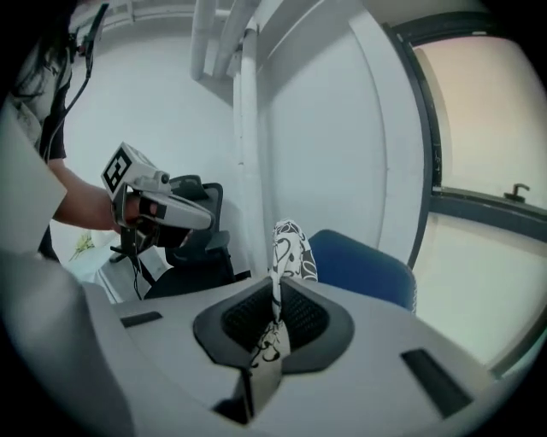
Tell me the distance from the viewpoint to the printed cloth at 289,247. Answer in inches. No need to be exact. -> 5 inches
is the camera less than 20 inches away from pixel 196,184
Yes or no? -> no
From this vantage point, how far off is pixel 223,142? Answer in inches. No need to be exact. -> 40 inches
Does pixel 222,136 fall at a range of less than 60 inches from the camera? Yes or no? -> yes
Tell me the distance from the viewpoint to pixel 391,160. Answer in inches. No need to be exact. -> 11 inches
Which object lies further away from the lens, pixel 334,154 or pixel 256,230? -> pixel 256,230
